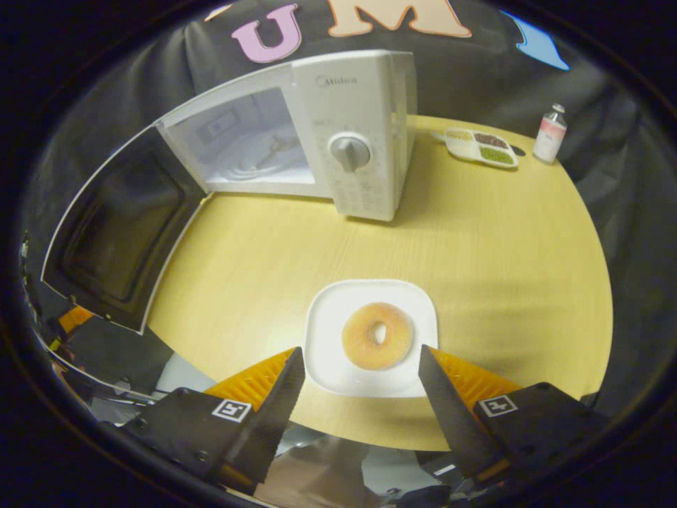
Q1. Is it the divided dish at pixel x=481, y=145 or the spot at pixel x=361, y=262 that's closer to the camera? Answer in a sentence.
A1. I'd say the spot at pixel x=361, y=262.

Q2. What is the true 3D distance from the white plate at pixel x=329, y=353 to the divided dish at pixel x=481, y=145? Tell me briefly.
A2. Roughly 513 mm in a straight line.

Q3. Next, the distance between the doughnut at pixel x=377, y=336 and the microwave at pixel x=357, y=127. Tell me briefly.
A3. Looks like 224 mm.

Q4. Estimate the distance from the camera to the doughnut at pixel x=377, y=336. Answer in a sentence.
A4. It's about 202 mm away.

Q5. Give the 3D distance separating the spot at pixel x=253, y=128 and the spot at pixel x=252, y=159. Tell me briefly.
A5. About 147 mm apart.

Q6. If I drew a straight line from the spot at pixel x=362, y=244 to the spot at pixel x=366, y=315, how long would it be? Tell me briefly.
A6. Approximately 113 mm.

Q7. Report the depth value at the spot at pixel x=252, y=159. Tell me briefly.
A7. 397 mm from the camera.

